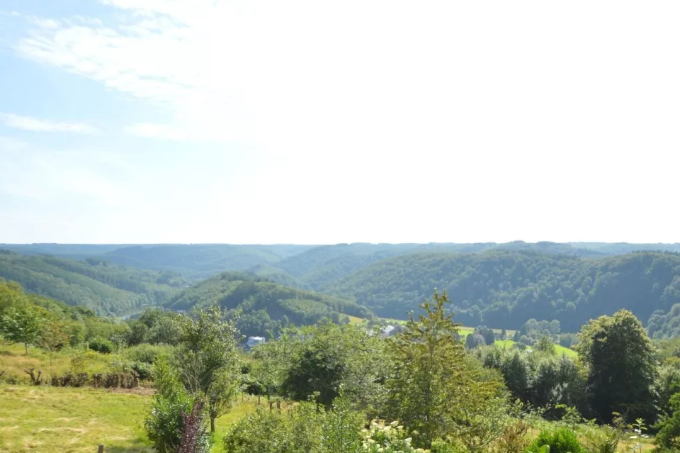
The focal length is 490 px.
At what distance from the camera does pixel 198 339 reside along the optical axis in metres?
16.2

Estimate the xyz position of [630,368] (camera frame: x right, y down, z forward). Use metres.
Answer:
(23.41, 11.48, 36.85)

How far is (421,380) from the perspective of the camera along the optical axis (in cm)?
1570

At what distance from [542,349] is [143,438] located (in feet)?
146

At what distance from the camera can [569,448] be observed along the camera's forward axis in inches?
345

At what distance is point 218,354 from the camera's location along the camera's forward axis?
1610cm

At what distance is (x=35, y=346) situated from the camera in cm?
3705

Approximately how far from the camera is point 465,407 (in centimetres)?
1496

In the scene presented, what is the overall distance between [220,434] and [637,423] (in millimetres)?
14679

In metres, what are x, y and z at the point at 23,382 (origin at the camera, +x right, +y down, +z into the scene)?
(-15.37, 7.81, 25.18)

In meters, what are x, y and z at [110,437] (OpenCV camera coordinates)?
(-7.73, 7.31, 17.11)

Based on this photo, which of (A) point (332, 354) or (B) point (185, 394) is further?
(A) point (332, 354)

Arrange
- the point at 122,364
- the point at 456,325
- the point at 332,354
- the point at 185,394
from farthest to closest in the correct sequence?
the point at 122,364
the point at 332,354
the point at 456,325
the point at 185,394

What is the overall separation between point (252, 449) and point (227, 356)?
4.73 meters

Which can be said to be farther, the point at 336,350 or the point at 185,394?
the point at 336,350

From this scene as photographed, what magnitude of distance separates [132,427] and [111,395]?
256 inches

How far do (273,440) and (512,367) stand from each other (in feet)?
117

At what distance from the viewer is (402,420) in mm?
15744

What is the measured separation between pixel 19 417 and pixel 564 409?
36.1 m

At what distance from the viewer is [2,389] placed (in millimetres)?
22393

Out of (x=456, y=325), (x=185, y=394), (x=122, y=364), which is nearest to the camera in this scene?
(x=185, y=394)

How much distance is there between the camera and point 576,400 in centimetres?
3813

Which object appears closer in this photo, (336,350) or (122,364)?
(336,350)
